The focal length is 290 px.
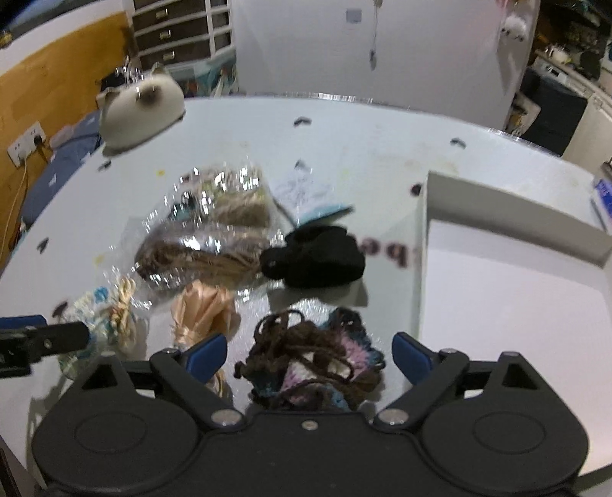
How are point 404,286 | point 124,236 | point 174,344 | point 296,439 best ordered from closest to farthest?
1. point 296,439
2. point 174,344
3. point 404,286
4. point 124,236

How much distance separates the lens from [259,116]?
0.433 metres

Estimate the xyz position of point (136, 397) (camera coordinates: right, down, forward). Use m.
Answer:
(-0.047, 0.036, 0.060)

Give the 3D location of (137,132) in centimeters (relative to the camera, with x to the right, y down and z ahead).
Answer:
(-30.4, -23.2, 39.0)

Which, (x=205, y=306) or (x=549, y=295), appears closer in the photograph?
(x=205, y=306)

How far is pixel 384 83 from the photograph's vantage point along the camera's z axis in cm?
90.6

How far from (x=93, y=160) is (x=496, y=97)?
129.5 centimetres

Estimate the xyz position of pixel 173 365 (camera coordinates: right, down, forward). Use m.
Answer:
(-0.046, 0.033, 0.083)

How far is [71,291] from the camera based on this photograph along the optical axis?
24.0 centimetres

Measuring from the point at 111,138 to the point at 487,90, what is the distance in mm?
1203

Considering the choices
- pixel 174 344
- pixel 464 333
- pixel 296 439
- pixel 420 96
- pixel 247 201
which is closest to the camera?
pixel 296 439

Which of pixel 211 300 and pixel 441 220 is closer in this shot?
pixel 211 300

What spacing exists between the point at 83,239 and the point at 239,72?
1.045 metres

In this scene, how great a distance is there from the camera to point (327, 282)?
233 millimetres

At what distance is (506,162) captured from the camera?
0.363 metres

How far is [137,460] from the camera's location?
0.129ft

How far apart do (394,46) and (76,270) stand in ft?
3.668

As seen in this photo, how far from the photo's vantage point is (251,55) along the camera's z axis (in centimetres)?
91.0

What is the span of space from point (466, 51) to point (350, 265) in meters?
1.052

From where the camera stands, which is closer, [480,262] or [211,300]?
[211,300]

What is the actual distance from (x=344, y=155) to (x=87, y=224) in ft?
1.205

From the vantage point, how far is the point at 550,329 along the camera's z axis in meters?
0.202

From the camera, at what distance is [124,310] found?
18.5 centimetres
